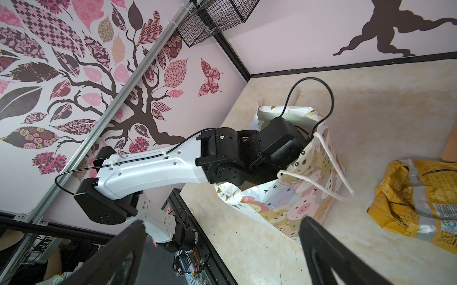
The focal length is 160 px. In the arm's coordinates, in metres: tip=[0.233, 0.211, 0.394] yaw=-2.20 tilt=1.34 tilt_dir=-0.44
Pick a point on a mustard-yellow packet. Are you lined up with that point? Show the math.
Mustard-yellow packet: pixel (399, 203)
Spot straight below the gripper: below the image
Gap right in the image ≈ 0.141 m
Gap up in the image ≈ 0.092 m
Image right, in the arm's axes = (cos(yaw), sin(yaw)) = (cos(-2.20), sin(-2.20)) = (-0.589, -0.808)
Image up, in the arm's axes = (-sin(yaw), cos(yaw)) = (0.808, -0.589)
Move = gap right × image right + gap up × image up = 0.141 × (-0.589, -0.808) + 0.092 × (0.808, -0.589) = (-0.009, -0.168) m
New position = tip + move = (0.233, 0.211) + (-0.009, -0.168) = (0.224, 0.043) m
Distance to move = √((-0.009)² + (-0.168)²) = 0.168 m
Lined up (within 0.02 m)? 0.168 ≥ 0.02, so no
